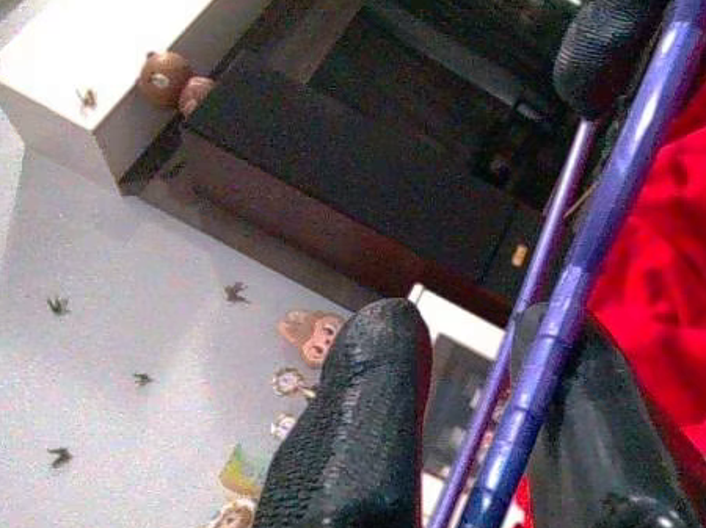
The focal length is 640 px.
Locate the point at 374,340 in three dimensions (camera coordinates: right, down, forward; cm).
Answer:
(0.3, 0.9, 7.8)

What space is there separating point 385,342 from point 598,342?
2.6 cm

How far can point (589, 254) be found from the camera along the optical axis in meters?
0.07

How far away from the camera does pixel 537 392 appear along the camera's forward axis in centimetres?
7.1

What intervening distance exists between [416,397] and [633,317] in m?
0.16

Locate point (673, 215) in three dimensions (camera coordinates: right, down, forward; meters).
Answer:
(0.110, -0.017, 0.209)

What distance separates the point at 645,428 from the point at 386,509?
0.091 ft

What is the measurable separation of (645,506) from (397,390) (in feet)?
0.09

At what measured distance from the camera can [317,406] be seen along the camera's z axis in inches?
2.88

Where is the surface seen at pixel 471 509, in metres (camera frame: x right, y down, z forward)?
(0.013, 0.027, 0.069)

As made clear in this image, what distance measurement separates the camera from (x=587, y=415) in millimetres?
66

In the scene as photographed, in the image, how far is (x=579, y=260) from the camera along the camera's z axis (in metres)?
0.07

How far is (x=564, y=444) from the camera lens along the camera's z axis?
0.219ft

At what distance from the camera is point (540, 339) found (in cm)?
7.3

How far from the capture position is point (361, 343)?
0.08 metres

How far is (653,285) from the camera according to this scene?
0.21 m

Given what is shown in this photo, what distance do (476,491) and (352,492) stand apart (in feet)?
0.06
